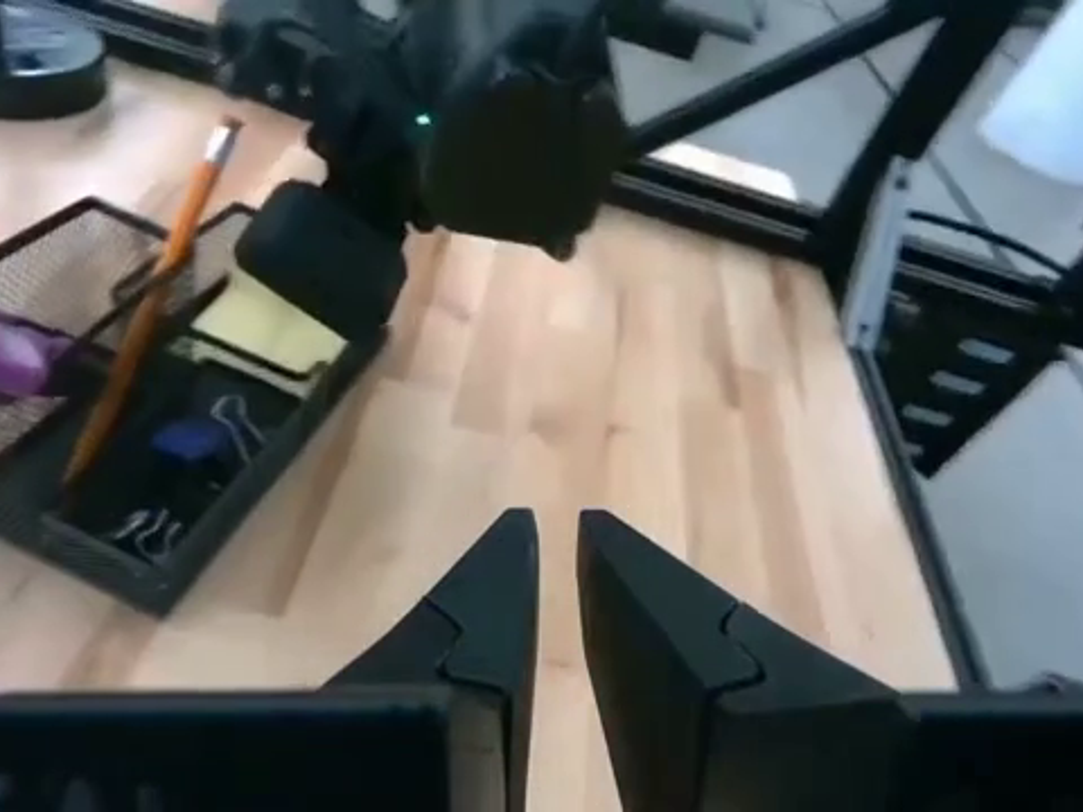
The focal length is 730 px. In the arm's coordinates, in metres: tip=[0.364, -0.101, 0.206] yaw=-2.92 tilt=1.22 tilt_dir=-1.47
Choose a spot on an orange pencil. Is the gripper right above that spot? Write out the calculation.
Orange pencil: at (168, 260)
Spot straight below the gripper: below the image
Gap right in the image ~ -0.117 m
Gap up in the image ~ 0.187 m
Image right, in the arm's axes = (cos(yaw), sin(yaw)) = (cos(-2.92), sin(-2.92)) = (-0.976, -0.220)
Image up, in the arm's axes = (-sin(yaw), cos(yaw)) = (0.220, -0.976)
Move = gap right * image right + gap up * image up = -0.117 * (-0.976, -0.220) + 0.187 * (0.220, -0.976) = (0.155, -0.157) m
Goal = tip + move = (0.364, -0.101) + (0.155, -0.157) = (0.519, -0.258) m
Length of the move = sqrt(0.155**2 + (-0.157)**2) = 0.221 m
Lined up (within 0.02 m)? 0.221 >= 0.02, so no
